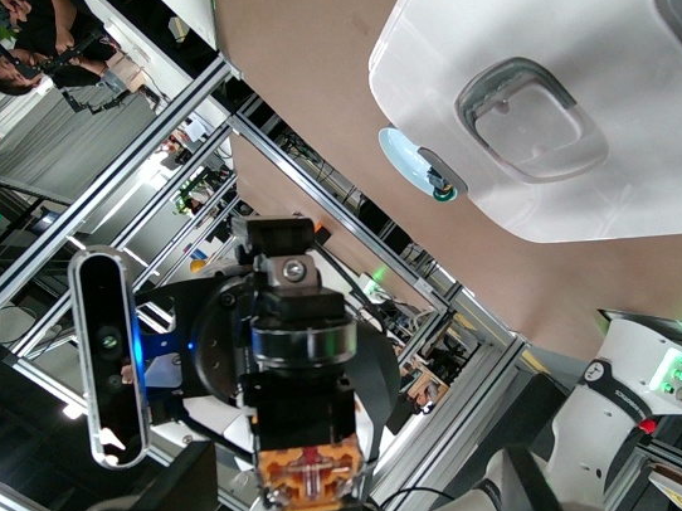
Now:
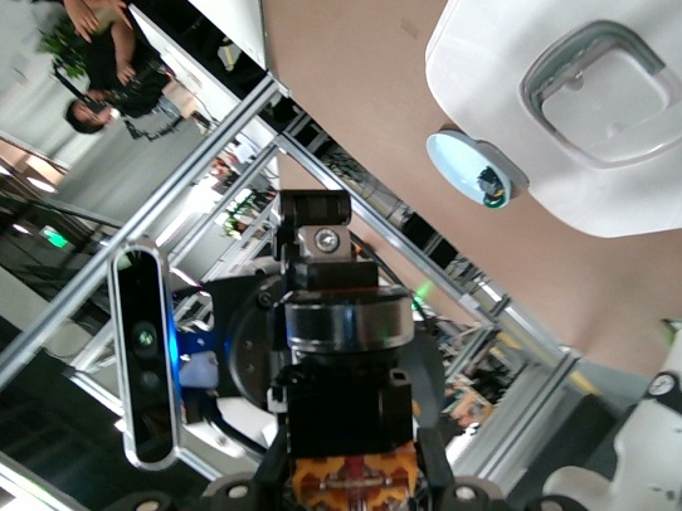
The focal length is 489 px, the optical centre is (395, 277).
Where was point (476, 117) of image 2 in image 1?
[417, 127]
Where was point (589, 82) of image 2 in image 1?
[514, 108]
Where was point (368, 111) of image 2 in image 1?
[321, 99]
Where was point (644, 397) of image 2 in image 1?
[579, 382]
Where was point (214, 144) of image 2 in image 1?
[165, 123]
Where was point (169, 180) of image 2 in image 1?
[117, 160]
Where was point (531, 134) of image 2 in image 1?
[467, 146]
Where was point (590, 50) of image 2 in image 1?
[514, 81]
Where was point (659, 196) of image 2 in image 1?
[580, 212]
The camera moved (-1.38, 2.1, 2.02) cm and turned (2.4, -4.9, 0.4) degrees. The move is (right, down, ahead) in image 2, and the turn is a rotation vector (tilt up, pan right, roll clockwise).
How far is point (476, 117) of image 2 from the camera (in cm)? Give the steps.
Match in image 1: (417, 127)
Lens distortion: small
With the camera's turn undone = (417, 127) rotated by (-2.4, 4.9, -0.4) degrees = (458, 148)
Shift in y = 148 − 117 = 31 px
Pixels from centre = 148 − 277 = -129 px
Depth = (focal length × move down − pixels from centre × move ahead) ÷ shift = (489 × 2.1 − (-129) × 2.02) ÷ 31 = (1026.9 − (-260.58)) ÷ 31 = 1287.48 ÷ 31 = 41.5 cm
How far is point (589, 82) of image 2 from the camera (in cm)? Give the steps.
Match in image 1: (514, 108)
Lens distortion: small
With the camera's turn undone = (514, 108) rotated by (-2.4, 4.9, -0.4) degrees = (556, 126)
Shift in y = 126 − 82 = 44 px
Pixels from centre = 126 − 277 = -151 px
Depth = (focal length × move down − pixels from centre × move ahead) ÷ shift = (489 × 2.1 − (-151) × 2.02) ÷ 44 = (1026.9 − (-305.02)) ÷ 44 = 1331.92 ÷ 44 = 30.3 cm
